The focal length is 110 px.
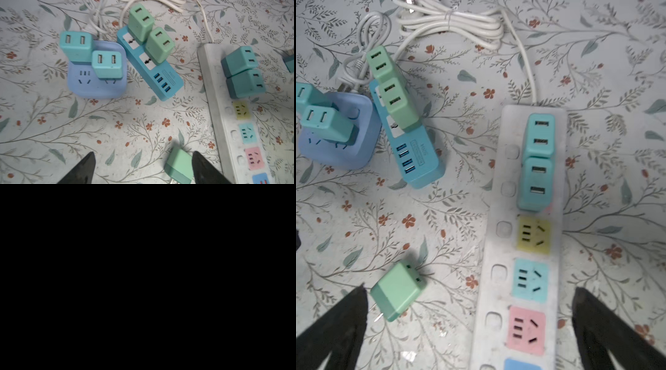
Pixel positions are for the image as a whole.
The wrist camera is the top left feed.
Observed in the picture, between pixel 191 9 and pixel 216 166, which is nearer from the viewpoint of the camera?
pixel 216 166

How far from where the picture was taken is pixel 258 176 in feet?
0.674

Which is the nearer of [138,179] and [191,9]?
[138,179]

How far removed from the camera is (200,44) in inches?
11.44

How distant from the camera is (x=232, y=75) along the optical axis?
22.7cm

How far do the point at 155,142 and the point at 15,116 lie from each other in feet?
0.798

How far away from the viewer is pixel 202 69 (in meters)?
0.264

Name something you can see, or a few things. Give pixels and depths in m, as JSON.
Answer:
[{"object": "green plug", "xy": [179, 168], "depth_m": 0.184}, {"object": "white power strip", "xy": [225, 115], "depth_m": 0.221}]

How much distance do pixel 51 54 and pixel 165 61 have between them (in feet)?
0.729

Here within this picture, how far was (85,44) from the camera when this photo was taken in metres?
0.149

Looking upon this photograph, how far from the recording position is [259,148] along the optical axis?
0.219m

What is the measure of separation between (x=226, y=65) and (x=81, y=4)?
34.0 cm

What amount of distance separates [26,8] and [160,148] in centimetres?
37.6

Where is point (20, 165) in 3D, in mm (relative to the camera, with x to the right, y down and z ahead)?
(-196, 105, 162)

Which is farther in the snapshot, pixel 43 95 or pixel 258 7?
pixel 258 7

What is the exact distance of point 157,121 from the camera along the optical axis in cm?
22.2

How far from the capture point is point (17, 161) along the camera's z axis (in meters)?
0.163

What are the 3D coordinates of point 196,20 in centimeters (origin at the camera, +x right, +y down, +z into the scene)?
(13.4, -18.1, 30.9)
